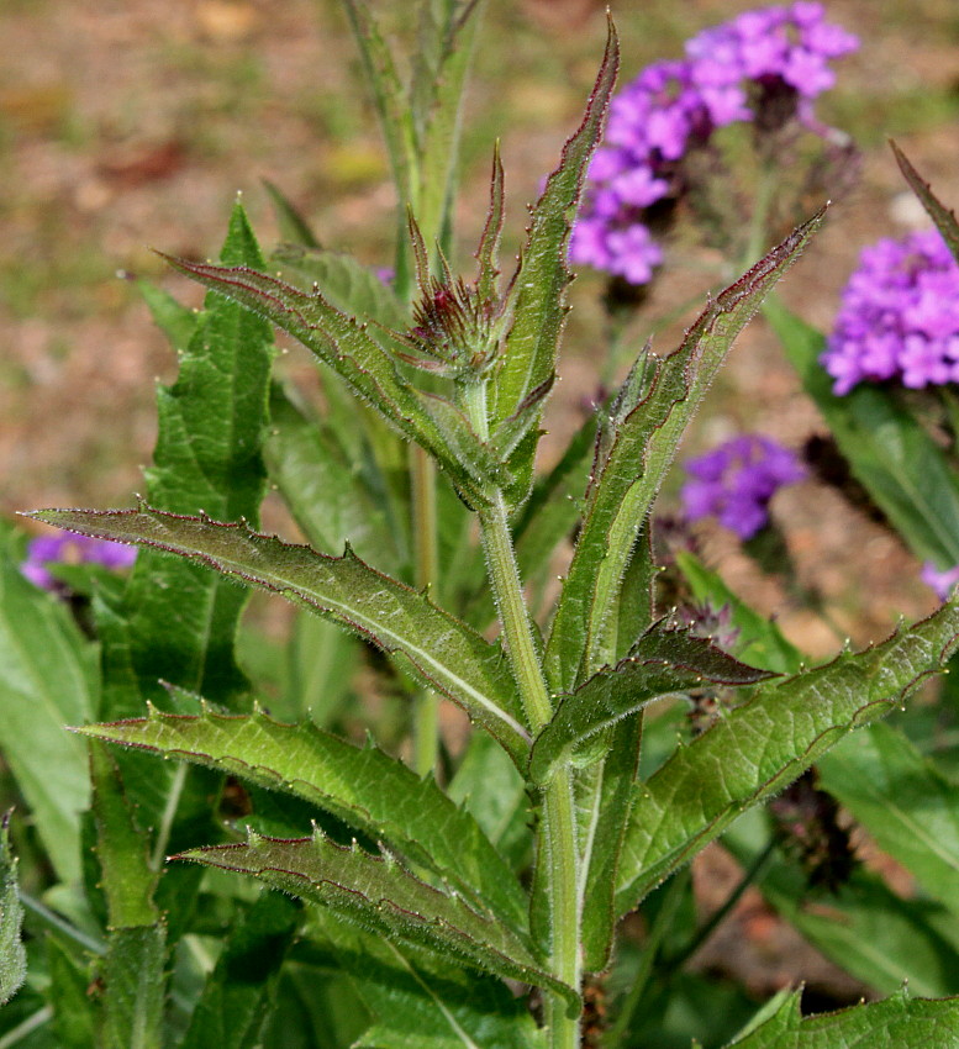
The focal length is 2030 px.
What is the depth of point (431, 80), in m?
0.466
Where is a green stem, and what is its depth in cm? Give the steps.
Position in the image: (536, 718)
Edges: (477, 383), (575, 1044)
Size in the image = sqrt((575 - 477)^2 + (1044 - 383)^2) = 668 px
True size: about 11.8 cm
Distance from the camera = focal length * true size / size in the image = 2030 * 11.8 / 668 = 35.9 cm
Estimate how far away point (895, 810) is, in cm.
45.5
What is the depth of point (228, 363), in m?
0.434
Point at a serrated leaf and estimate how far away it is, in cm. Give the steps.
Position in the image: (337, 599)
Edges: (37, 514), (511, 688)
Size in the image = sqrt((511 - 37)^2 + (688 - 514)^2) = 505 px
True size: about 8.5 cm
Distance from the camera = focal length * true size / size in the image = 2030 * 8.5 / 505 = 34.2 cm
